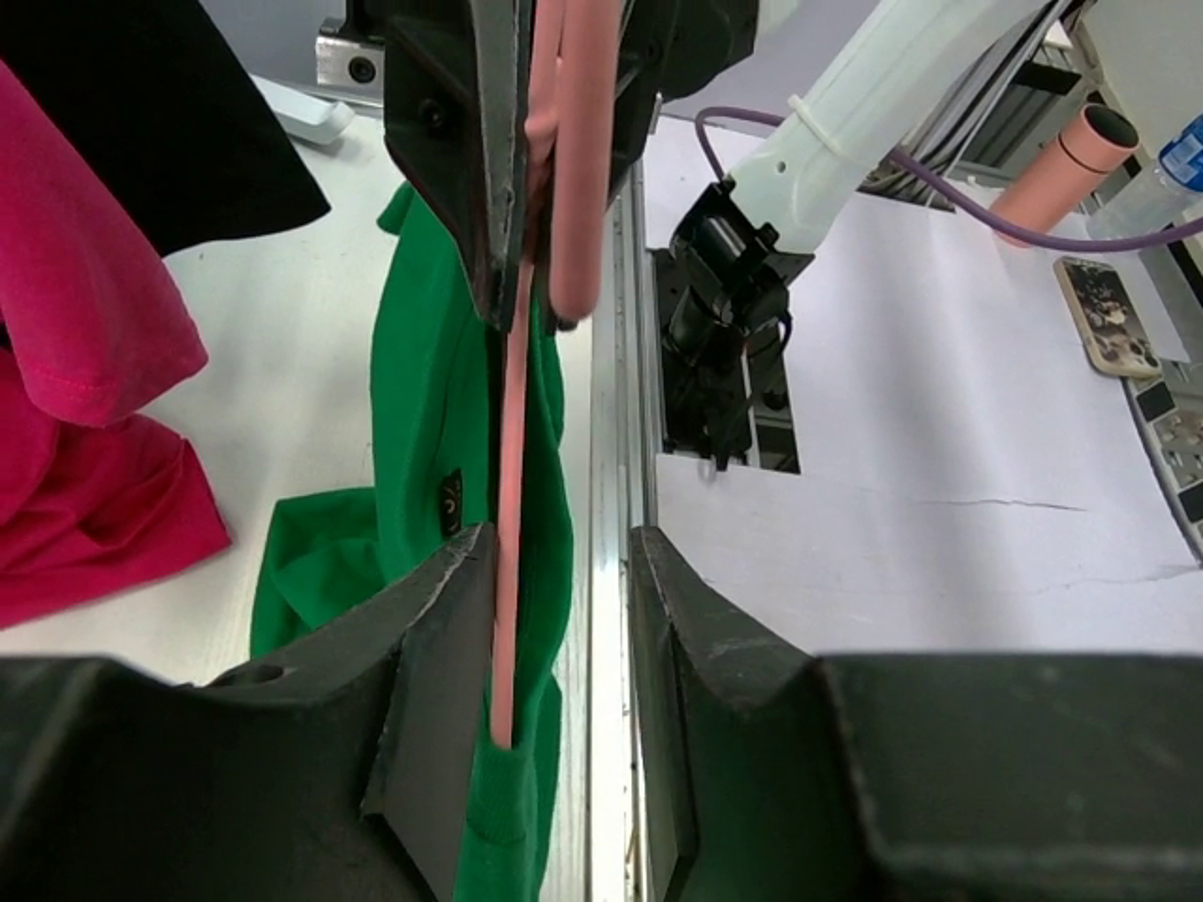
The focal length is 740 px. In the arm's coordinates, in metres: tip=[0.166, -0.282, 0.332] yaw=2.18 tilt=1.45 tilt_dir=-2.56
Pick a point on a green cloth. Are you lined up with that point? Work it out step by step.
Green cloth: pixel (348, 544)
Where the gripper would land if lowered straight down: (532, 605)
Offset right in the image ≈ -0.080 m
Offset up in the image ≈ 0.129 m
Image right, in the arm's axes = (cos(yaw), sin(yaw)) = (cos(2.18), sin(2.18)) = (-0.572, 0.820)
Image up, in the arm's axes = (-sin(yaw), cos(yaw)) = (-0.820, -0.572)
Move = offset right · image right + offset up · image up = -0.080 · (-0.572, 0.820) + 0.129 · (-0.820, -0.572) = (-0.060, -0.139) m
New position = tip + move = (0.166, -0.282) + (-0.060, -0.139) = (0.106, -0.421) m
Length of the move = √((-0.060)² + (-0.139)²) = 0.151 m
Lined up (within 0.02 m)? 0.151 ≥ 0.02, so no
